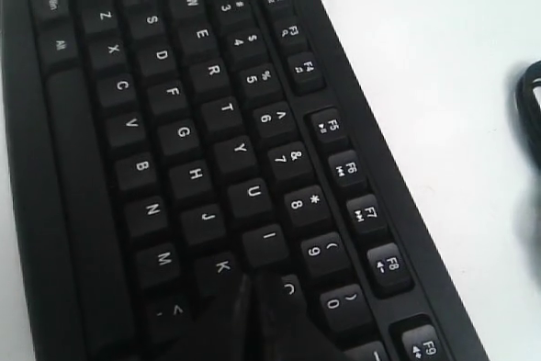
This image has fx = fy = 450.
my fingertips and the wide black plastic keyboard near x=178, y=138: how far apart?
8.7 centimetres.
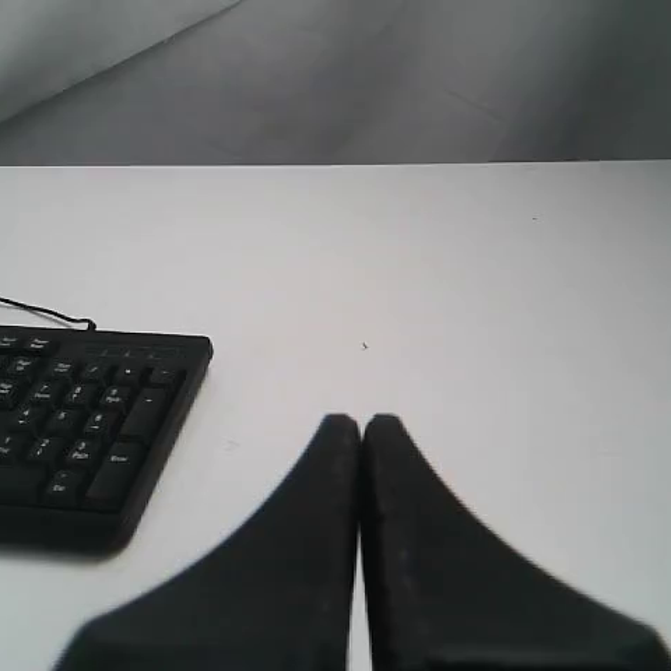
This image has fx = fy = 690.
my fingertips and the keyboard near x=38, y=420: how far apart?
27.2 centimetres.
